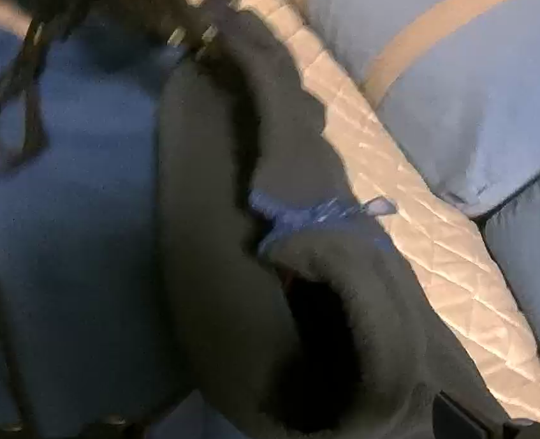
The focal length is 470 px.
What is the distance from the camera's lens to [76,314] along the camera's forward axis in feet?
0.628

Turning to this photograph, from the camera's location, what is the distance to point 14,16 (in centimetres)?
30.7

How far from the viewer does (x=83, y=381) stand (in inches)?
6.85

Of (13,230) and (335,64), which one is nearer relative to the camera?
(13,230)

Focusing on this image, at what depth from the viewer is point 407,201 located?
43.2 cm

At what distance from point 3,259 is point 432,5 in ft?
1.530

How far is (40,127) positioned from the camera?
24.3 centimetres

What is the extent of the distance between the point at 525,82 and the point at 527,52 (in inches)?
1.35

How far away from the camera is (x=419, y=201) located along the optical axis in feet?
1.453

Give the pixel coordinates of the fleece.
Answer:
(323, 355)

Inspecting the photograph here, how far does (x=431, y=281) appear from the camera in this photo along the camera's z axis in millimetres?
366

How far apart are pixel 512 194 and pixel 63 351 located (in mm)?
416

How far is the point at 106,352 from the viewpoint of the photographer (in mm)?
187

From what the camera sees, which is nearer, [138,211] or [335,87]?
[138,211]

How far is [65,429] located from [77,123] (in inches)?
6.60

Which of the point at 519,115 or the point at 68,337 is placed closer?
the point at 68,337

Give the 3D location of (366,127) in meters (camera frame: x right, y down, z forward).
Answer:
(0.100, -0.099, 0.492)

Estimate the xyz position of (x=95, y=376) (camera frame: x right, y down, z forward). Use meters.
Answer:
(-0.072, 0.061, 0.178)
